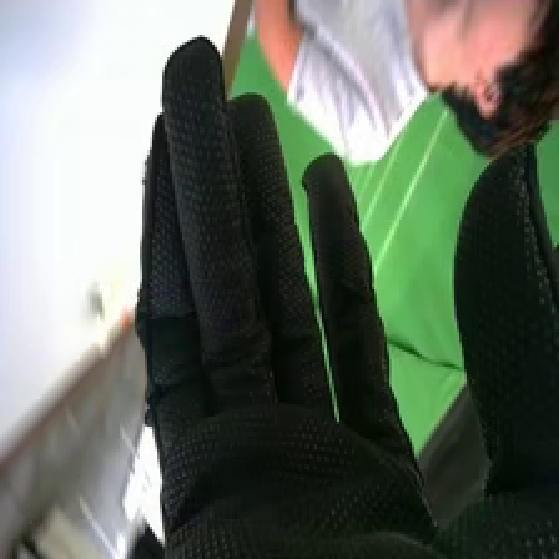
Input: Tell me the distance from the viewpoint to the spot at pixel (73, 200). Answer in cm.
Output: Around 19.6 cm.
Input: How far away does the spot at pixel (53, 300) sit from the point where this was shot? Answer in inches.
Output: It's 8.5 in away.
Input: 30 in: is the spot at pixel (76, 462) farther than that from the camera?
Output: Yes.
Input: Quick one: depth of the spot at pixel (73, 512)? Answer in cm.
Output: Around 194.1 cm.
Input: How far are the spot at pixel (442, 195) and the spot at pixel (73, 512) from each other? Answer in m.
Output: Roughly 2.512 m in a straight line.
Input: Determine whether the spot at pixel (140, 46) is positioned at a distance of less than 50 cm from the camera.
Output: Yes.
